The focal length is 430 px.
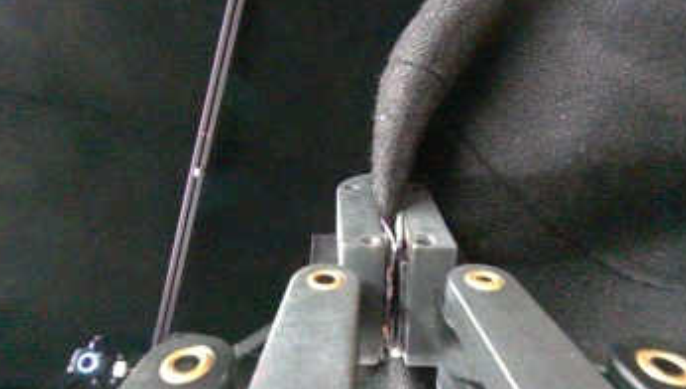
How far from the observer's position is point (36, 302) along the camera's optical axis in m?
1.192

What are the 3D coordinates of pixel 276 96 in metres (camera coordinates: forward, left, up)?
(1.161, 0.180, 0.266)

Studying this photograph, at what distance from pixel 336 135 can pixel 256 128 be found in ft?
0.732

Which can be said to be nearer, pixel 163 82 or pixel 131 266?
pixel 163 82

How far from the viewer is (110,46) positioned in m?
1.047

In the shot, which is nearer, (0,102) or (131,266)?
(0,102)

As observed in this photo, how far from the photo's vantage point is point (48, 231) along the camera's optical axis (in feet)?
3.753

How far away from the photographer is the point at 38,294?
1186mm

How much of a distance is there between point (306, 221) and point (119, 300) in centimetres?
58.2

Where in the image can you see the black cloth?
(556, 96)

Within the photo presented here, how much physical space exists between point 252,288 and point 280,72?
0.645m

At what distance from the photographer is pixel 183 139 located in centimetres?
114.2

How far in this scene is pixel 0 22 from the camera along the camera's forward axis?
0.988 meters

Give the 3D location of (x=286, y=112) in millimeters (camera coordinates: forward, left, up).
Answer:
(1180, 155, 227)

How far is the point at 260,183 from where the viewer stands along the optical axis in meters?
1.223

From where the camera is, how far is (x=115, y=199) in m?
1.155

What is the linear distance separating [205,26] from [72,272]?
0.766m
